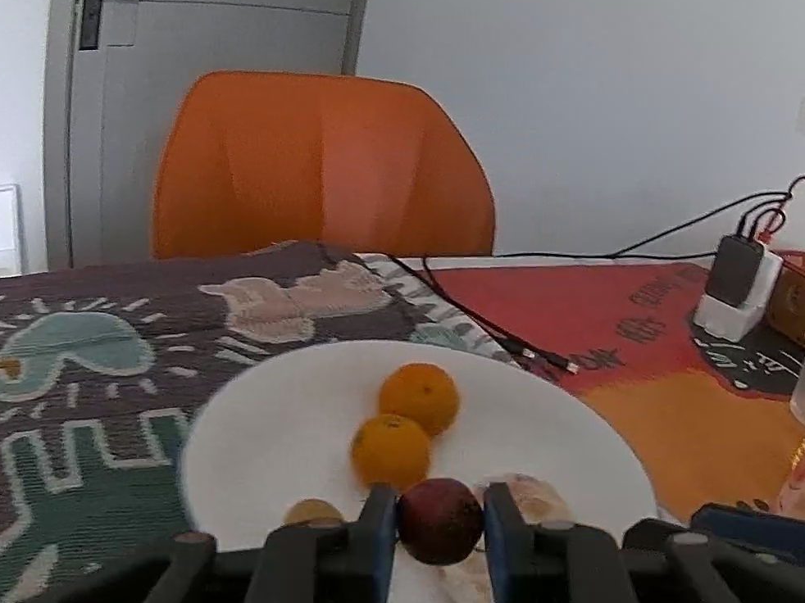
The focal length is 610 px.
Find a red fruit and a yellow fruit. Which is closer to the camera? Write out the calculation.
Red fruit: pixel (439, 514), depth ≈ 13.0 cm
Yellow fruit: pixel (416, 392), depth ≈ 30.5 cm
Comparison: 13.0 < 30.5
Answer: red fruit
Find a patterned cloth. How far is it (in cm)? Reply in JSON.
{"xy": [15, 418], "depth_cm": 27.3}
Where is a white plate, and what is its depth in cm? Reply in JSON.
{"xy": [270, 440], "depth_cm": 27.5}
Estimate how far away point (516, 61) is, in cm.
111.3
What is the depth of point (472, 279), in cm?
58.1
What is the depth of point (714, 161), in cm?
80.3
